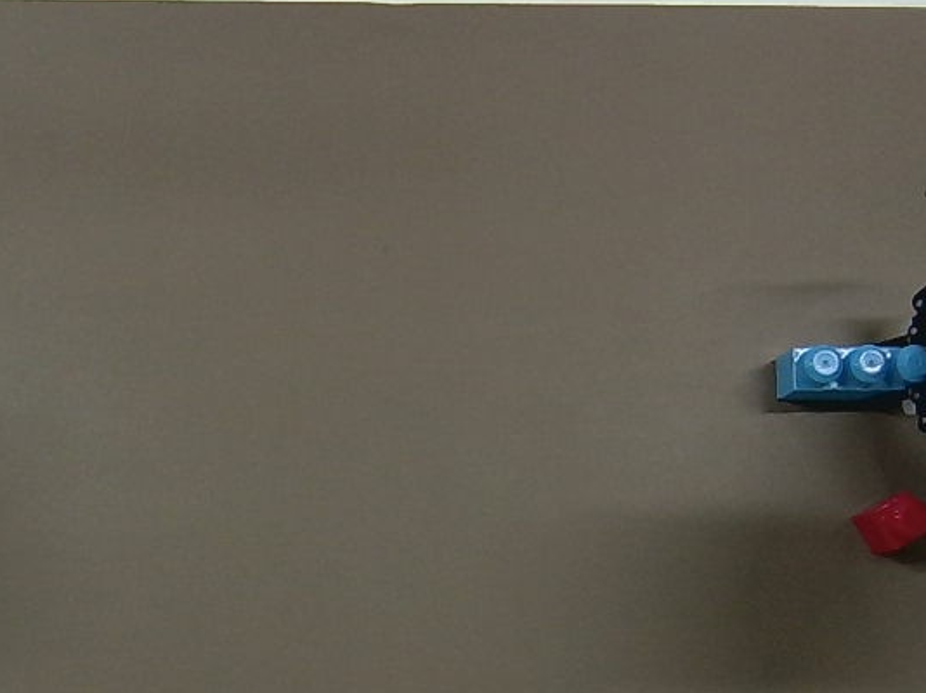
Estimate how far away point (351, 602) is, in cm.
84.9
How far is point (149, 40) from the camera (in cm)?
89.4
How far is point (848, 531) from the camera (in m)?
0.854
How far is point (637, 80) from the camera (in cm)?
89.2
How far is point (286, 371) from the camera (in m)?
0.873
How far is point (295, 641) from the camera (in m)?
0.850
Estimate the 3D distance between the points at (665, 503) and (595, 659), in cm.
12.3
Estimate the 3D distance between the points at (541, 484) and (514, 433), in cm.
4.2
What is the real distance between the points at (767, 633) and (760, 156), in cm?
35.4
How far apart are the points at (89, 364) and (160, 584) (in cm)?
17.2
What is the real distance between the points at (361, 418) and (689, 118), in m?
0.334
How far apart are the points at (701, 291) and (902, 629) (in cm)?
28.3
